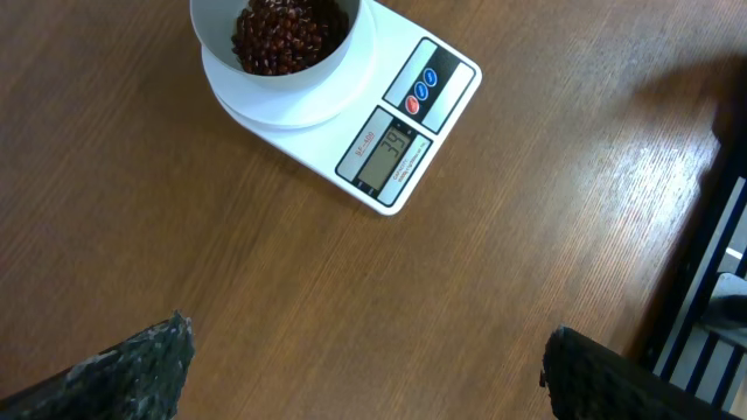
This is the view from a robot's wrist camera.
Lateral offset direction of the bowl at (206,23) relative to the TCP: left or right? left
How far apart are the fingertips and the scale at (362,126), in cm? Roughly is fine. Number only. 24
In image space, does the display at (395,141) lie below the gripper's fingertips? no
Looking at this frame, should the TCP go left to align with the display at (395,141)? no
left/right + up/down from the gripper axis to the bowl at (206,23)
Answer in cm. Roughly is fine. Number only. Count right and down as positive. -12, -7
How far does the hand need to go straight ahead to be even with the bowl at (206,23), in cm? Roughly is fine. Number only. 23
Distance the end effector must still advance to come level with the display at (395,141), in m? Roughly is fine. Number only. 0.24
